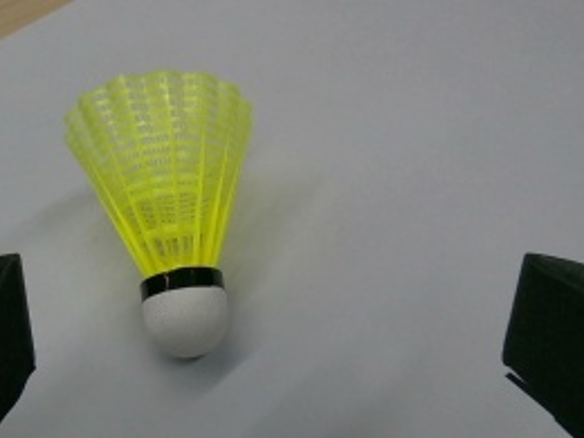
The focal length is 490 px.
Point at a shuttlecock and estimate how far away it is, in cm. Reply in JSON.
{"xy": [169, 214], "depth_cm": 14.7}
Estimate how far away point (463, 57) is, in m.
0.230
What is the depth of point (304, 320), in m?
0.163
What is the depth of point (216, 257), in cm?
15.4
